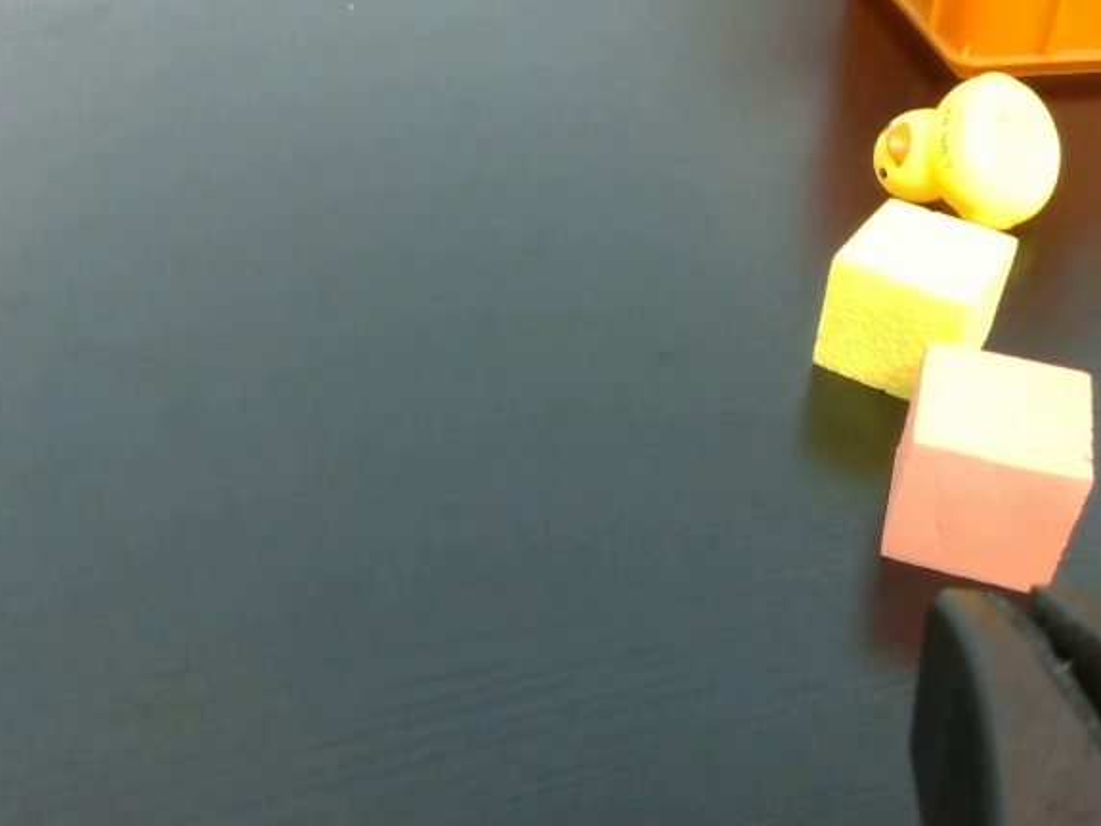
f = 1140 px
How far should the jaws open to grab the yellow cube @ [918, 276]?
Somewhere near 1.7 in.

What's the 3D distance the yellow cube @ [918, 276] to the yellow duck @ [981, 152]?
approx 2.8 in

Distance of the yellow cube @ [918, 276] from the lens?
The yellow cube @ [918, 276] sits about 10.6 in away.

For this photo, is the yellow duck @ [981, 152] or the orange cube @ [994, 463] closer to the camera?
The orange cube is closest.

